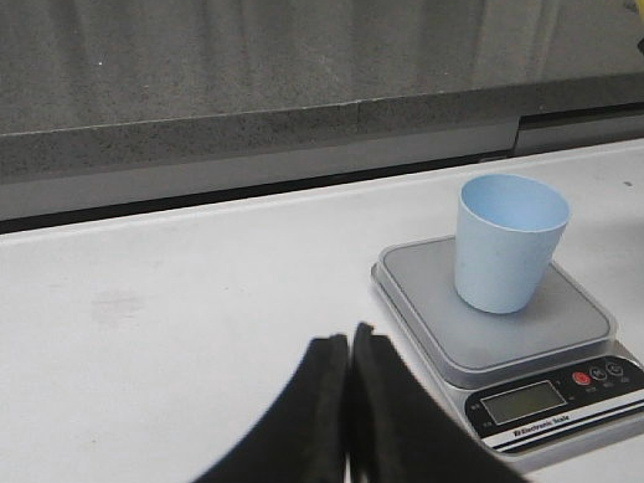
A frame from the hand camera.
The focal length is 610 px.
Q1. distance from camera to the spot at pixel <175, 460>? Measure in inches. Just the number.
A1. 15.0

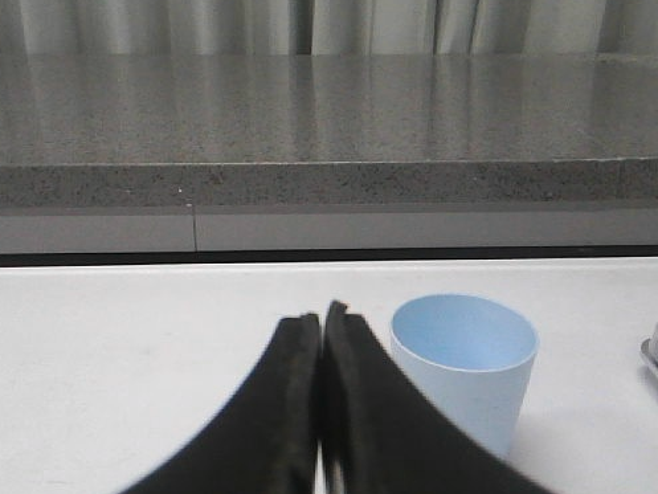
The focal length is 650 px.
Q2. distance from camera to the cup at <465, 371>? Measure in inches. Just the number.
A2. 12.3

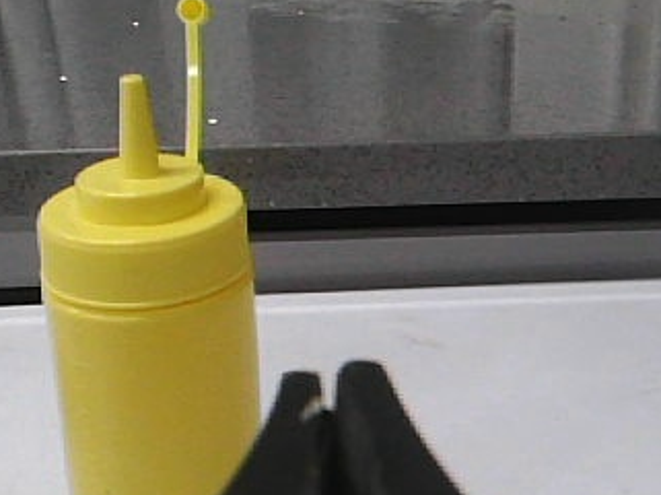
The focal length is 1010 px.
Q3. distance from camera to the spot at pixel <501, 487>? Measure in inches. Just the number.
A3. 17.5

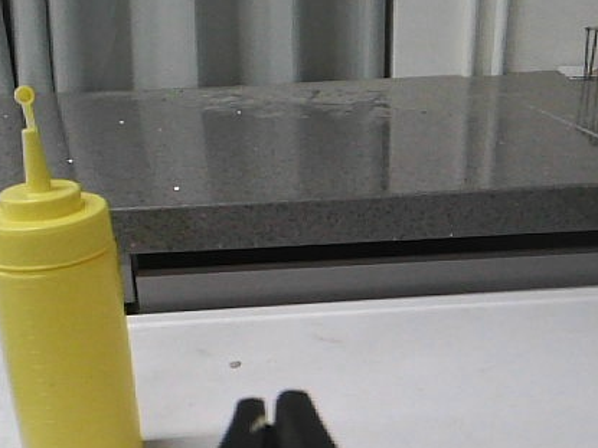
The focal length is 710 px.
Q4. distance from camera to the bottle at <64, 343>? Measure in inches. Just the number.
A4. 13.3

